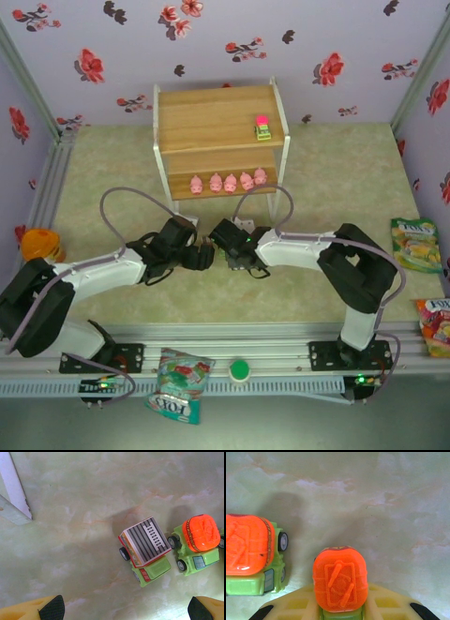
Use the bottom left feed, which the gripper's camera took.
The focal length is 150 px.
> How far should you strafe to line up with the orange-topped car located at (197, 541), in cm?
right: 5.5
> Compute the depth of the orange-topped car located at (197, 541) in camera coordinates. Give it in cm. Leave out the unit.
12.1
